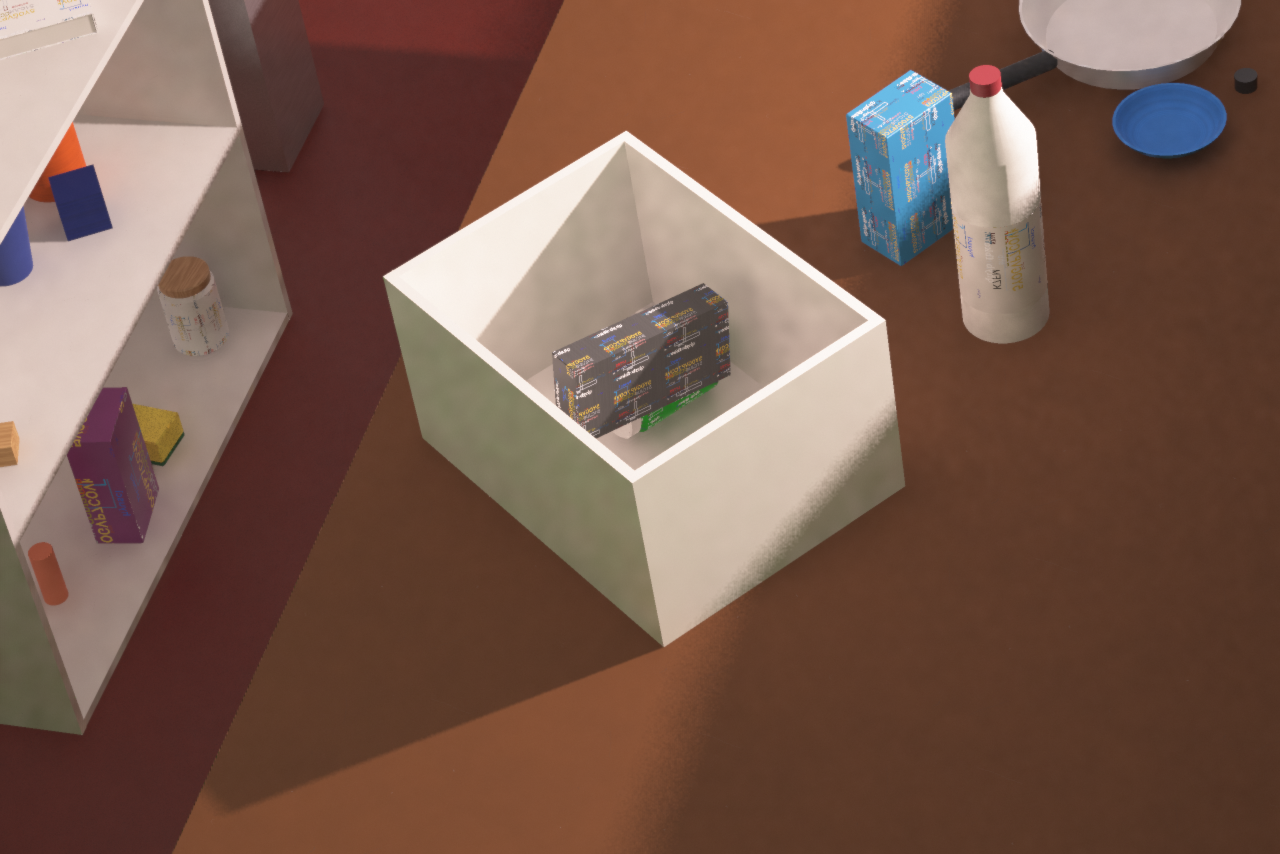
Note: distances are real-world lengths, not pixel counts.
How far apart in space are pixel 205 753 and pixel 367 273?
84.0 cm

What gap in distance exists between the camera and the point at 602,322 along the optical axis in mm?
3782

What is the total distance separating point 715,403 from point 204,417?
1212 millimetres

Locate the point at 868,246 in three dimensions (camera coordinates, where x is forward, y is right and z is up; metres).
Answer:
(3.836, 0.238, 0.188)

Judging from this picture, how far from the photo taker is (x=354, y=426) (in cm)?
469.3

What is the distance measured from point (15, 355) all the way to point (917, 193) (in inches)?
47.37

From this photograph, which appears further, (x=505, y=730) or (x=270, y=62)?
(x=270, y=62)

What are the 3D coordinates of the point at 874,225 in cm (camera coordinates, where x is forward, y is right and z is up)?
(380.2, 24.2, 20.8)

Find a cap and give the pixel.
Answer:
(1245, 81)

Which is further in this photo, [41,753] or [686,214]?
[41,753]

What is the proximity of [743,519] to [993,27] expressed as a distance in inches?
34.22

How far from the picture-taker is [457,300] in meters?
3.632

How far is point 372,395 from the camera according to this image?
4730 millimetres

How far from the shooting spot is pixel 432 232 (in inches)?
194.75

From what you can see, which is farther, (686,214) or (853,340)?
(686,214)

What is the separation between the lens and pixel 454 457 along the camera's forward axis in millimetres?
3670

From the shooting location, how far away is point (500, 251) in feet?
11.925

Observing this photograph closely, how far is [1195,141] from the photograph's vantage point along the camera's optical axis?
3879 mm
